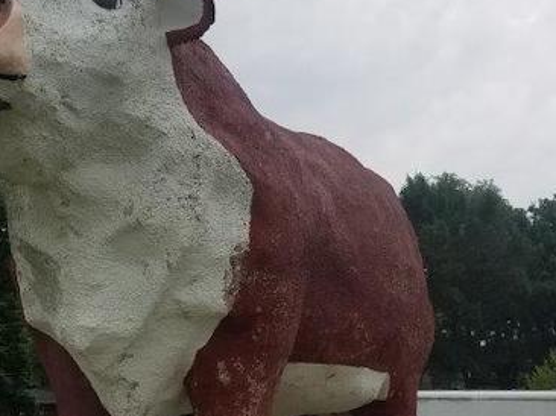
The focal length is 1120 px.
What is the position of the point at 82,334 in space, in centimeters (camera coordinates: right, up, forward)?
(-127, -83, 718)

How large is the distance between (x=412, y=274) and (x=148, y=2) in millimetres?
3739

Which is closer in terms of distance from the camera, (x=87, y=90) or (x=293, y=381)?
(x=87, y=90)

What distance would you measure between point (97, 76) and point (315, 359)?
289 cm

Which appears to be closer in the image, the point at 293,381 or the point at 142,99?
the point at 142,99

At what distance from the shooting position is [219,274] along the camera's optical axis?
721cm

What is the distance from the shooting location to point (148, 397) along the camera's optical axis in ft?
24.2

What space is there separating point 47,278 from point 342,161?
3063 mm

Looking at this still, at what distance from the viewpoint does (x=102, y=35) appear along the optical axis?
21.8 feet

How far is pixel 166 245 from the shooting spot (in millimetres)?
7126

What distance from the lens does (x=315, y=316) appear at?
8164 mm

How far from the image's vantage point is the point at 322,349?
8353mm

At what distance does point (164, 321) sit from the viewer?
7.25 m

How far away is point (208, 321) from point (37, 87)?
196cm

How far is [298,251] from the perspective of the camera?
766cm

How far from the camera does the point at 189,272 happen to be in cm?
719

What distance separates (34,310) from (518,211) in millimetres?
38110

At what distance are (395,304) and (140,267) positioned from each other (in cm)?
273

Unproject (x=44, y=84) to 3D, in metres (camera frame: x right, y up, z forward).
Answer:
(-1.35, 0.72, 6.39)

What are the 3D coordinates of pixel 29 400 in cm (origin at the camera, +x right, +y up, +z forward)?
(-883, -687, 3900)
